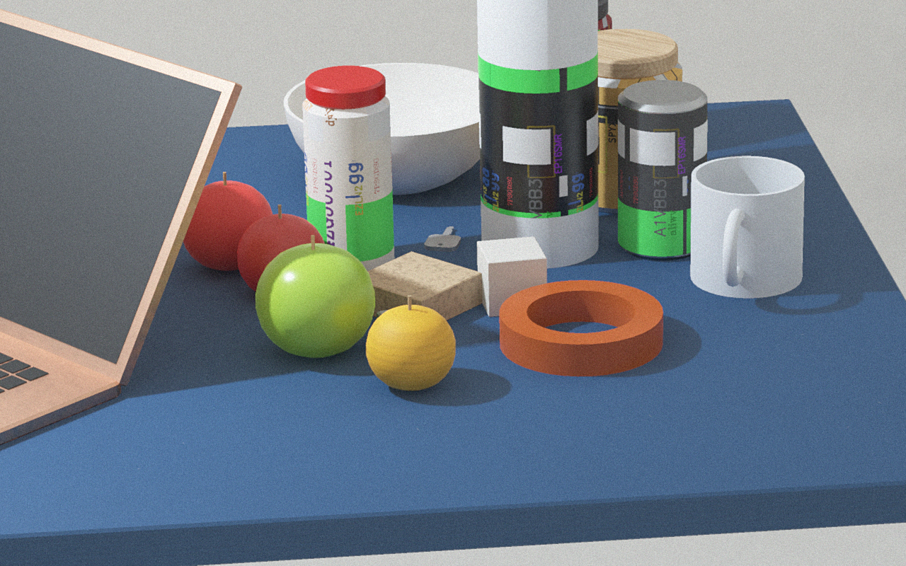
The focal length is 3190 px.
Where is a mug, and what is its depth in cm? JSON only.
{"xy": [747, 226], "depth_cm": 227.7}
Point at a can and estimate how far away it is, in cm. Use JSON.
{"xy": [659, 166], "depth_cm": 233.4}
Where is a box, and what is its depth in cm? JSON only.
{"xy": [426, 285], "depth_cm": 226.8}
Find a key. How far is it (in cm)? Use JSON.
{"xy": [443, 241], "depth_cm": 240.2}
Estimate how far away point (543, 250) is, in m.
2.35
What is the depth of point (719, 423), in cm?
210.3
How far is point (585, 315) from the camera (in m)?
2.26
